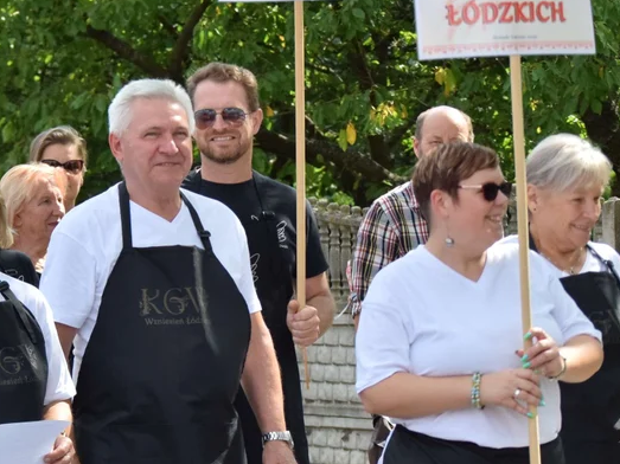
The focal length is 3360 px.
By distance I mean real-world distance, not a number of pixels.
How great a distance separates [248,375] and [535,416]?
1516 millimetres

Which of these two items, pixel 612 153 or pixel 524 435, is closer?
pixel 524 435

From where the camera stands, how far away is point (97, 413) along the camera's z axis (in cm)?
948

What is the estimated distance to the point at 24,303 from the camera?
930 centimetres

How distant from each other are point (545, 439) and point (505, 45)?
1620 millimetres

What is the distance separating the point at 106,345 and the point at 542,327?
4.11 feet

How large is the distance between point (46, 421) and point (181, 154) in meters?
1.17

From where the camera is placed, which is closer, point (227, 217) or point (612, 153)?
point (227, 217)

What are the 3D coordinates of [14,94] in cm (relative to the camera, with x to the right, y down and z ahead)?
(-272, -127, 3089)

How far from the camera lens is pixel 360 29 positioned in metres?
26.1

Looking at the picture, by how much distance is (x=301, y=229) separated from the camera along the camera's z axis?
1159cm

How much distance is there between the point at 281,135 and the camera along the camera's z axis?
2981 cm

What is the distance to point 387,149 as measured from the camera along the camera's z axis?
98.1ft

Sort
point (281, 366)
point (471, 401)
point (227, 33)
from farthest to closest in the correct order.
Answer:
point (227, 33) → point (281, 366) → point (471, 401)

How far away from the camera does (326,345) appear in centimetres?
2356

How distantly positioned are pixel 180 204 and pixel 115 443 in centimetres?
90

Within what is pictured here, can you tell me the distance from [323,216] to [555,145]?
12.4 m

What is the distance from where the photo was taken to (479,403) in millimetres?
9033

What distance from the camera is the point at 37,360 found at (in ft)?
30.1

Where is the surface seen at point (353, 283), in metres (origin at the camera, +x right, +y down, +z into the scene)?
(0.17, 0.20, 13.28)

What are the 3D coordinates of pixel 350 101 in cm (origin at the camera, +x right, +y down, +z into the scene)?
(32, -104, 2669)

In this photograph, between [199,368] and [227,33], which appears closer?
[199,368]

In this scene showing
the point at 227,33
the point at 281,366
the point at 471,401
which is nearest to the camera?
the point at 471,401
